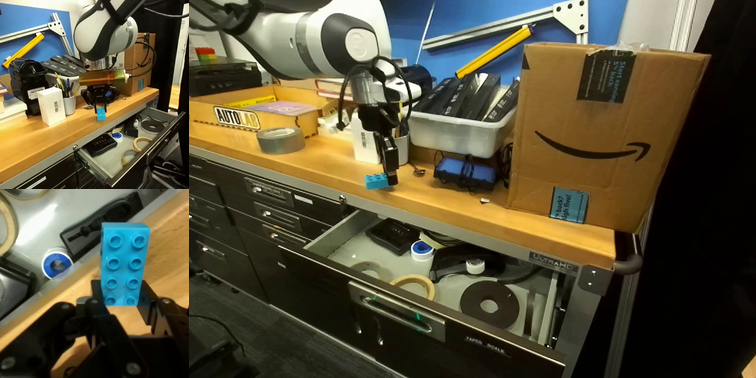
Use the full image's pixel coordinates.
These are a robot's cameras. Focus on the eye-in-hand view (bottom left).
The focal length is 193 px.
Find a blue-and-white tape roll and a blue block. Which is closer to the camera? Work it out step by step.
Blue-and-white tape roll: at (48, 265), depth ≈ 31.3 cm
Blue block: at (123, 262), depth ≈ 14.5 cm
Depths: 14.5 < 31.3
Closer: blue block
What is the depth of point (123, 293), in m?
0.156
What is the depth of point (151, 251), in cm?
16.9
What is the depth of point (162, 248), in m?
0.169
